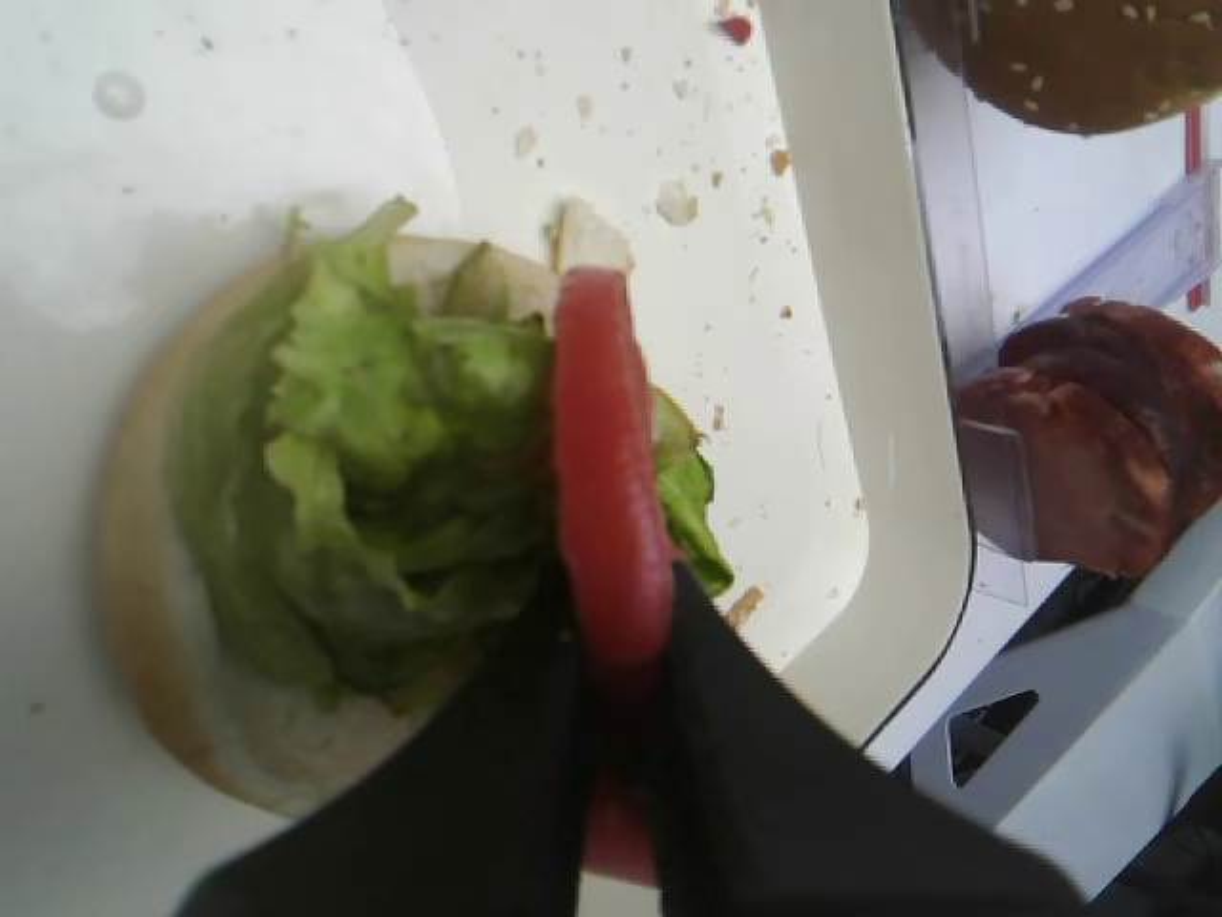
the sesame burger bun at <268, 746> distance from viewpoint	13 cm
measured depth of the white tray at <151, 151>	12 cm
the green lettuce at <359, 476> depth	11 cm
